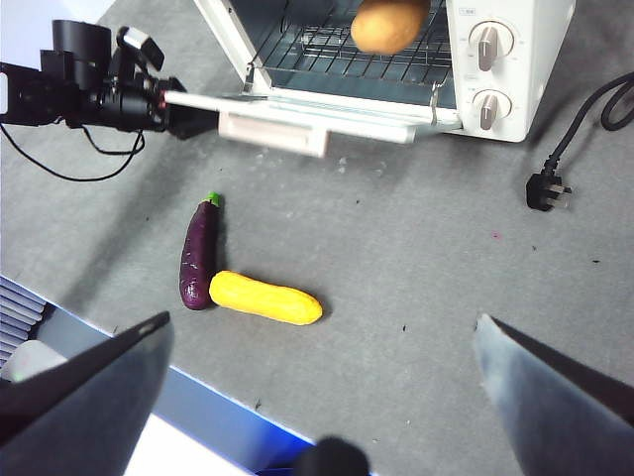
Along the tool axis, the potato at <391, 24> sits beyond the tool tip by 30.5 cm.
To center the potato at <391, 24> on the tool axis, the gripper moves 5.7 cm right and 10.3 cm up.
